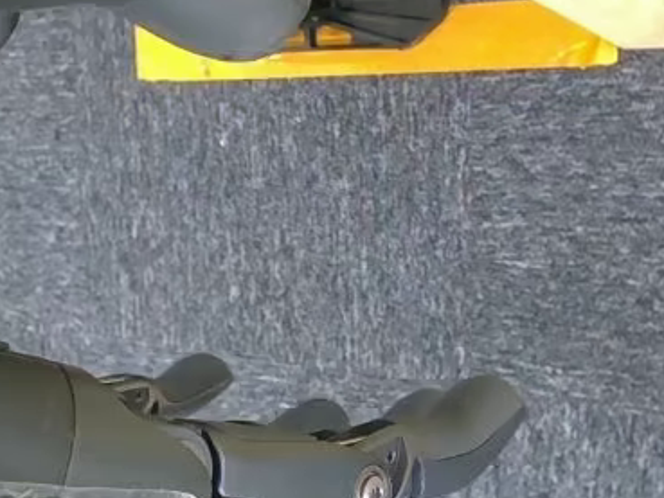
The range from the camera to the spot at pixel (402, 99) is 0.759 meters.
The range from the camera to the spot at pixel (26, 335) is 1.057 meters.
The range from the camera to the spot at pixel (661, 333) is 0.694 meters.
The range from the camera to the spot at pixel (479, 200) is 0.744 meters.
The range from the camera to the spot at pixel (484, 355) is 0.772 meters.
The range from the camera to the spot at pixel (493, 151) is 0.728 meters.
